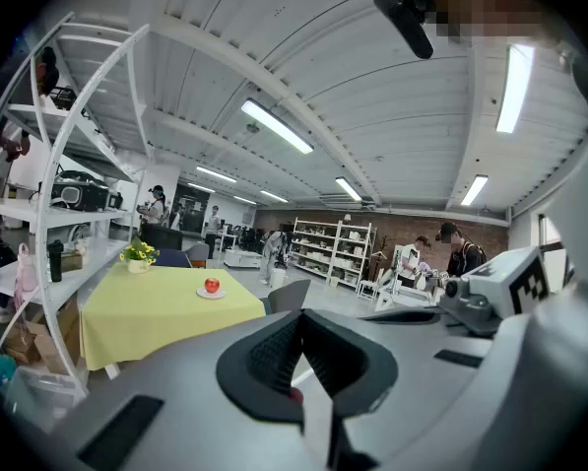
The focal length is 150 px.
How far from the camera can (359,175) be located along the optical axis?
295.6cm

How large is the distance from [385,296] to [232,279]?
1.535 meters

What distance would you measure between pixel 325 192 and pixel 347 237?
1712 mm

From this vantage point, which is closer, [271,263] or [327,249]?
[271,263]

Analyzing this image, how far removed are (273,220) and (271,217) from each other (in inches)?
6.56

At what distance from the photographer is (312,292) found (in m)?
3.386

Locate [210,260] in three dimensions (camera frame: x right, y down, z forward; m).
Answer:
(-2.450, 0.729, 3.994)

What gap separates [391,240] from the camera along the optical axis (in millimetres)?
3903

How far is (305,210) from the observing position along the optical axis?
6208 mm

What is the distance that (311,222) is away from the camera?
5.500 meters

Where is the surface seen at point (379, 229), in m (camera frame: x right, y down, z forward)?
(2.684, -0.208, 4.265)

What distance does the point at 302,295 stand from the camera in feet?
4.365

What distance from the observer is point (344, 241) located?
4.795 m

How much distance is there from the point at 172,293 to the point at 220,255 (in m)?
4.677

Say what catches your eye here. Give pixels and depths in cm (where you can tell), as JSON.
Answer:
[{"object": "small white plate", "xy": [216, 295], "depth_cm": 70.1}, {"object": "yellow cloth", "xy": [149, 316]}]

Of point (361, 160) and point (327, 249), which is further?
point (327, 249)

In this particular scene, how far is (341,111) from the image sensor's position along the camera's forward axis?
1624 millimetres

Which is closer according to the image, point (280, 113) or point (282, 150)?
point (280, 113)
